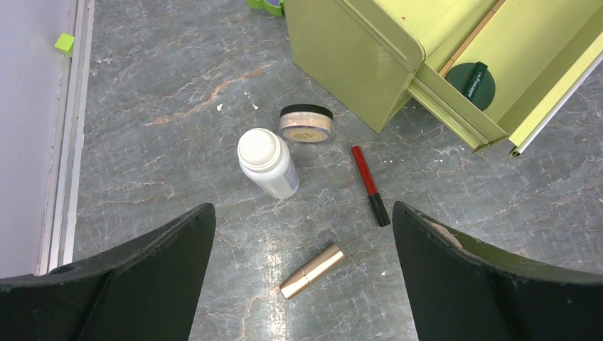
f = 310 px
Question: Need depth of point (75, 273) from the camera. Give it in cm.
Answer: Looks like 6.7 centimetres.

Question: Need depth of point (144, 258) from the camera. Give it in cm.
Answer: Looks like 8.3 centimetres.

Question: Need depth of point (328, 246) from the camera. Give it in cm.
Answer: Looks like 35.8 centimetres.

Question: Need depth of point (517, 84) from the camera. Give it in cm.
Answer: Looks like 31.1 centimetres.

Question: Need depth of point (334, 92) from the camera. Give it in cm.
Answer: Looks like 38.6 centimetres.

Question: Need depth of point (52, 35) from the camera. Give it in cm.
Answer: Looks like 46.4 centimetres.

